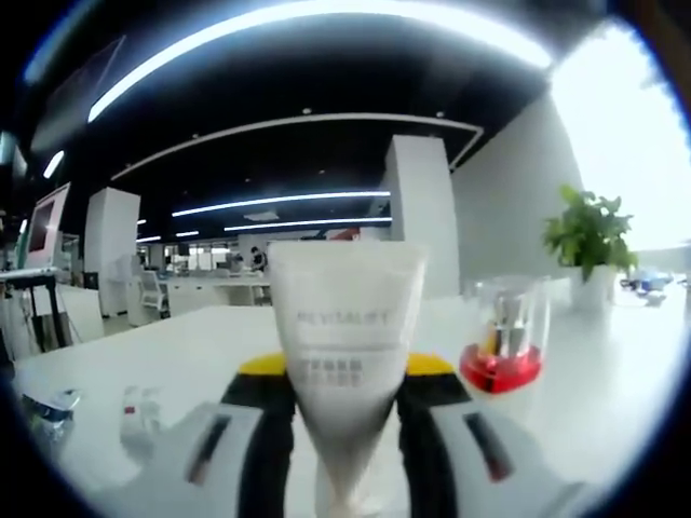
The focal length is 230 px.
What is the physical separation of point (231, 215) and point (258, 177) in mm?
1229

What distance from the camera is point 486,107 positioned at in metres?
1.910

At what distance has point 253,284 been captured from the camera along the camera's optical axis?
2533 millimetres

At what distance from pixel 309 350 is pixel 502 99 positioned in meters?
3.115

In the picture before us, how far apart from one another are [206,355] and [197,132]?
3.090 meters

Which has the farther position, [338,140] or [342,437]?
[338,140]

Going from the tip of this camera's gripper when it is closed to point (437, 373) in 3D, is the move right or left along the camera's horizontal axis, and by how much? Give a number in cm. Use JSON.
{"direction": "right", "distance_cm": 2.9}

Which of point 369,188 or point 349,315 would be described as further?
point 369,188

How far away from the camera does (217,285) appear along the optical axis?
234.7 cm

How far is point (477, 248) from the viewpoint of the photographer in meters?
2.781

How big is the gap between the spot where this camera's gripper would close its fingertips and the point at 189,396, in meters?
0.276

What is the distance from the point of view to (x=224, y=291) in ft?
8.091

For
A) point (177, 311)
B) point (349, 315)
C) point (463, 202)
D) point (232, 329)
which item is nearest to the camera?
point (349, 315)

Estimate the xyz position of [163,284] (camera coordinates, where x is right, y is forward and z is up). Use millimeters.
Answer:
(-2420, 2322, -380)

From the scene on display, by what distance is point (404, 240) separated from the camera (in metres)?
2.539

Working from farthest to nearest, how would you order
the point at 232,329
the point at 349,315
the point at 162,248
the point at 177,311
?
the point at 162,248 > the point at 177,311 > the point at 232,329 > the point at 349,315

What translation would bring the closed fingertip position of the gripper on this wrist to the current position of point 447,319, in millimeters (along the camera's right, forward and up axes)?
(284, 455, -127)

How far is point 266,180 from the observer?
3887 millimetres

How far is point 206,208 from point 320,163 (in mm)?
2618

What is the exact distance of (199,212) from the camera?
4.167 m

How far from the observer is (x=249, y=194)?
4.260 meters

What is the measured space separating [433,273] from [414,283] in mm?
2626

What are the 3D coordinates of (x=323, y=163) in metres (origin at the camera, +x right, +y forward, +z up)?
(-0.338, 3.485, 1.512)

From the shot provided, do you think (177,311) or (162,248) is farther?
(162,248)

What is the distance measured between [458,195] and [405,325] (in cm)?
380.1

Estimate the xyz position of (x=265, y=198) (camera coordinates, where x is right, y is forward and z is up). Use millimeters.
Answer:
(-1569, 4225, 1154)

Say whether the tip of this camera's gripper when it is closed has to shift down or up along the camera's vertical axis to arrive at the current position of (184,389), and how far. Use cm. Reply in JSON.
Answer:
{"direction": "down", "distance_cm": 14.0}
